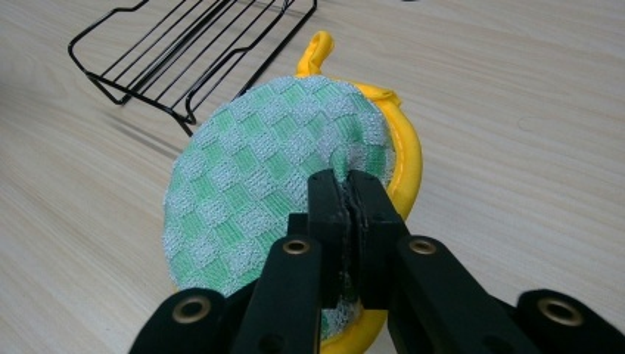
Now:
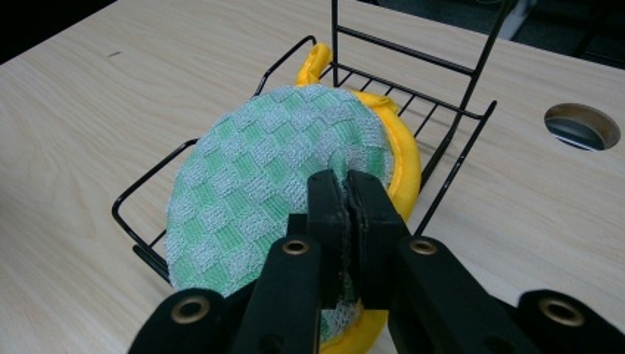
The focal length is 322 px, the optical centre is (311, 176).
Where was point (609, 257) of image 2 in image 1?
[403, 59]
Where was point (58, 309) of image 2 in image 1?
[47, 136]
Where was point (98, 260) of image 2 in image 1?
[70, 109]
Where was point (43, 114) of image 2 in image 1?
[15, 29]
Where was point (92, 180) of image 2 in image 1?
[60, 66]
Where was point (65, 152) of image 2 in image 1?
[38, 52]
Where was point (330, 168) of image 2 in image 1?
moved
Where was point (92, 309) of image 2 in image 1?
[69, 133]
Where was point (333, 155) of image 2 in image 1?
moved
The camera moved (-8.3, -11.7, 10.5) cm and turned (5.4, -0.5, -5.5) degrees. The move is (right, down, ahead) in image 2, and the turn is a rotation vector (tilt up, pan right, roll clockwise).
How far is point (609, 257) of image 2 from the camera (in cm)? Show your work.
In image 1: (403, 59)
Lens distortion: small
Without the rotation = (403, 59) rotated by (-5.4, 0.5, 5.5) degrees = (413, 101)
Parallax in x = 413 − 609 = -196 px
Pixels from centre = 413 − 311 = 102 px
Depth = (focal length × move right − pixels from centre × move ahead) / parallax = (322 × (-8.3) − 102 × 10.5) / (-196) = (-2672.6 − 1071) / (-196) = -3743.6 / (-196) = 19.1 cm
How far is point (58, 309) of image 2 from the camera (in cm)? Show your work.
In image 1: (47, 136)
Lens distortion: small
Without the rotation = (47, 136) rotated by (-5.4, 0.5, 5.5) degrees = (58, 142)
Parallax in y = 142 − 309 = -167 px
Pixels from centre = 142 − 176 = -34 px
Depth = (focal length × move down − pixels from centre × move ahead) / parallax = (322 × (-11.7) − (-34) × 10.5) / (-167) = (-3767.4 − (-357)) / (-167) = -3410.4 / (-167) = 20.4 cm
